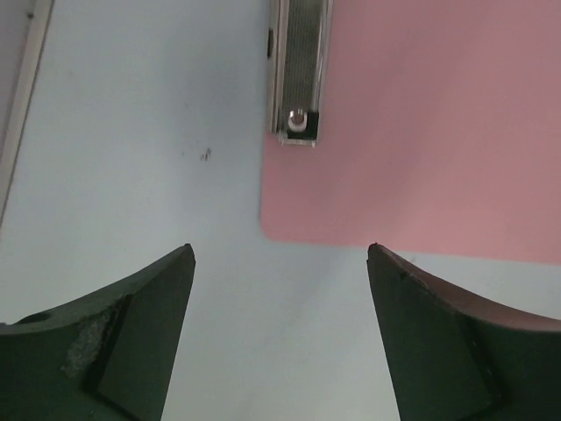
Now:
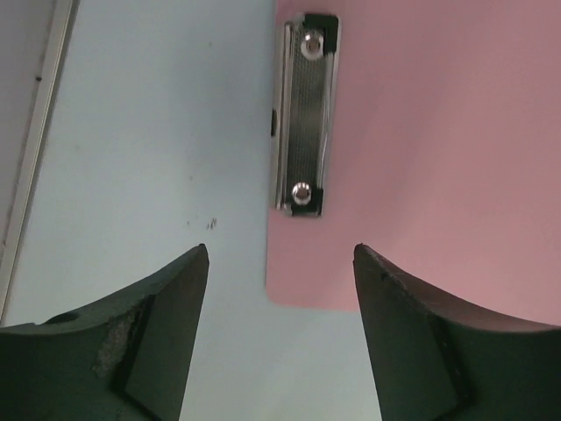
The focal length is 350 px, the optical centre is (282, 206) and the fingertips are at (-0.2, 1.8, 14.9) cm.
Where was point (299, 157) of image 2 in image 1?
[294, 81]
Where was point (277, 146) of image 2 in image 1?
[274, 65]
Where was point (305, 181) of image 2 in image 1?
[300, 106]
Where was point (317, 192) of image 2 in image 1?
[313, 116]
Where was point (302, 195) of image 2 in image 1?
[298, 120]
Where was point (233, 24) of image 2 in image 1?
out of view
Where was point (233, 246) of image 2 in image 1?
[228, 178]
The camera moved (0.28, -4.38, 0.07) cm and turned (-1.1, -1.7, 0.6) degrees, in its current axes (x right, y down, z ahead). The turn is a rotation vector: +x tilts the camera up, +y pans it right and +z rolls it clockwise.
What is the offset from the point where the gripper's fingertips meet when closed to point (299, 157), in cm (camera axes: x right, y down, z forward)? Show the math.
In image 1: (294, 81)
Lens distortion: small
With the camera's turn undone = (294, 81) rotated by (1.1, 1.7, -0.6) degrees = (303, 73)
Shift in y = 73 − 157 = -84 px
Pixels from centre = 73 − 206 = -133 px
Depth = (focal length × move down − pixels from centre × move ahead) / shift = (350 × (-4.38) − (-133) × 0.07) / (-84) = (-1533 − (-9.31)) / (-84) = -1523.69 / (-84) = 18.1 cm
Right of the camera = (x − centre x) × depth / focal length = (299 − 282) × 18.1 / 350 = 0.9 cm
Down from the camera = (y − centre y) × depth / focal length = (157 − 206) × 18.1 / 350 = -2.5 cm
From the fingertips = (right, down, depth) − fingertips = (0.9, -2.5, 18.1) − (-0.2, 1.8, 14.9) = (1.1, -4.3, 3.2) cm
Between the fingers? no
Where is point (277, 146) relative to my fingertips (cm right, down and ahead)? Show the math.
In image 1: (274, 65)
Lens distortion: small
With the camera's turn undone = (274, 65) rotated by (1.1, 1.7, -0.6) degrees = (283, 57)
Shift in y = 57 − 146 = -89 px
Pixels from centre = 57 − 206 = -149 px
Depth = (focal length × move down − pixels from centre × move ahead) / shift = (350 × (-4.38) − (-149) × 0.07) / (-89) = (-1533 − (-10.43)) / (-89) = -1522.57 / (-89) = 17.1 cm
Right of the camera = (x − centre x) × depth / focal length = (277 − 282) × 17.1 / 350 = -0.2 cm
Down from the camera = (y − centre y) × depth / focal length = (146 − 206) × 17.1 / 350 = -2.9 cm
From the fingertips = (right, down, depth) − fingertips = (-0.2, -2.9, 17.1) − (-0.2, 1.8, 14.9) = (0.0, -4.7, 2.2) cm
Between the fingers? no
